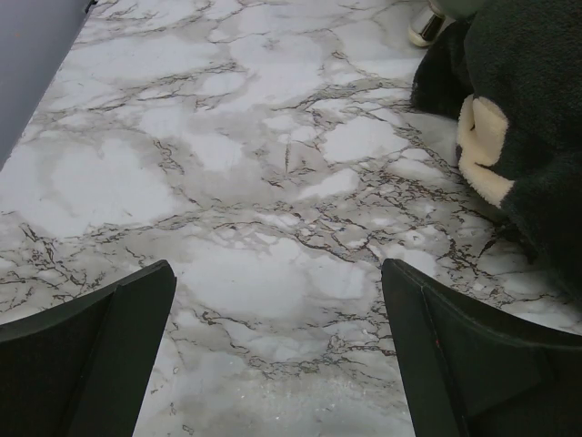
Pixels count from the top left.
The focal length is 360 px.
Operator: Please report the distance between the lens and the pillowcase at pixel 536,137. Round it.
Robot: 7 in.
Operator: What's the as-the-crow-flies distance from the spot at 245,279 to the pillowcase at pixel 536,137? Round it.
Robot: 7 in.
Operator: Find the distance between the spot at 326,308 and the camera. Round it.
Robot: 8 in.
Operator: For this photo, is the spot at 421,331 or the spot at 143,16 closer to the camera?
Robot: The spot at 421,331.
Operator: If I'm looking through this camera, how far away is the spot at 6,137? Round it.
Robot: 11 in.
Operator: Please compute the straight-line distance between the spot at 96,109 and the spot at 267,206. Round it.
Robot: 7 in.
